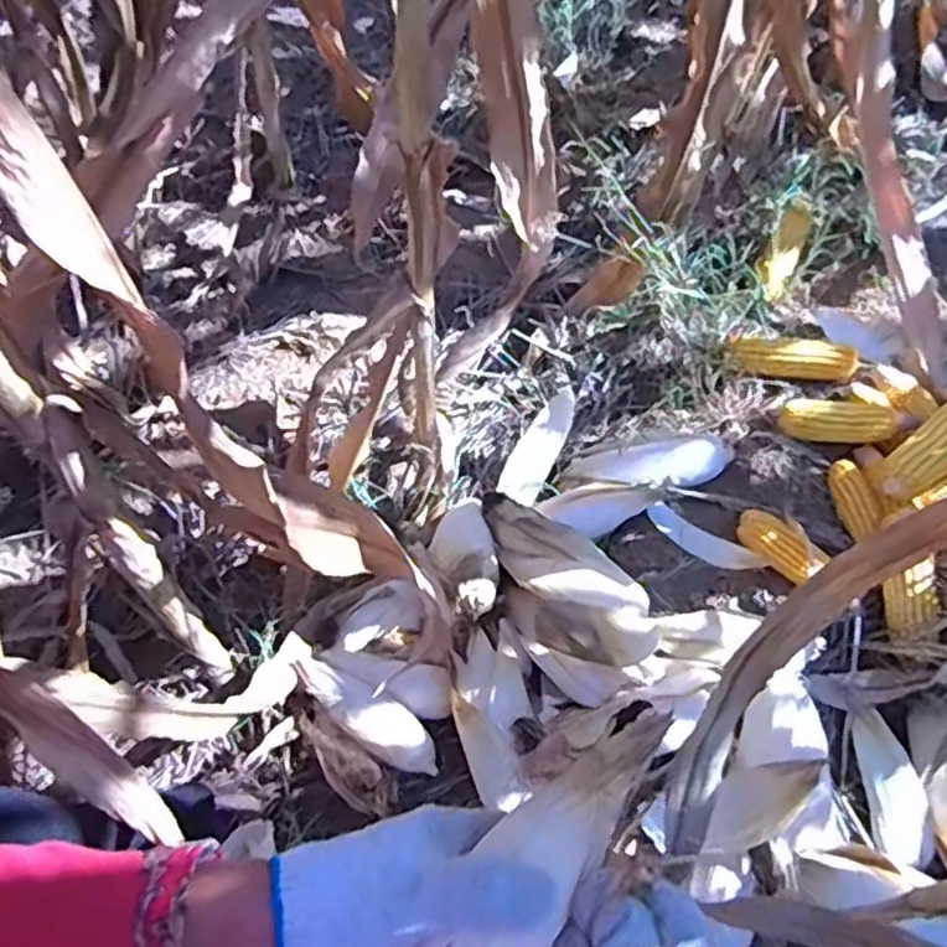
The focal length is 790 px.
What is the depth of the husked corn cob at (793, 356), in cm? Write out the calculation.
Edge pixels: (730, 355), (859, 363)
Physical size ~ 17.4 cm
Apparent size = sqrt((859 - 730)**2 + (363 - 355)**2) = 129 px
Depth = focal length * physical size / apparent size = 790 * 17.4 / 129 = 106.6 cm
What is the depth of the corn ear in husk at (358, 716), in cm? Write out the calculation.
Edge pixels: (298, 660), (436, 773)
Physical size ~ 18.5 cm
Apparent size = sqrt((436 - 298)**2 + (773 - 660)**2) = 178 px
Depth = focal length * physical size / apparent size = 790 * 18.5 / 178 = 82.1 cm
